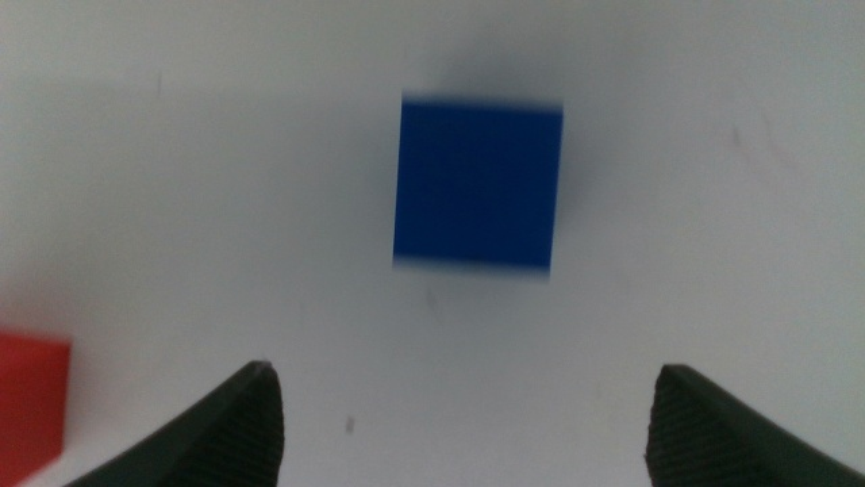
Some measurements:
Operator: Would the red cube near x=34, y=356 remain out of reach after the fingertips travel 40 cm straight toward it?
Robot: no
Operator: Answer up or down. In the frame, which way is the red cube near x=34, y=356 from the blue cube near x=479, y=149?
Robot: down
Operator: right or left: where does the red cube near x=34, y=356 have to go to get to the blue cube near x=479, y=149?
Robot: right
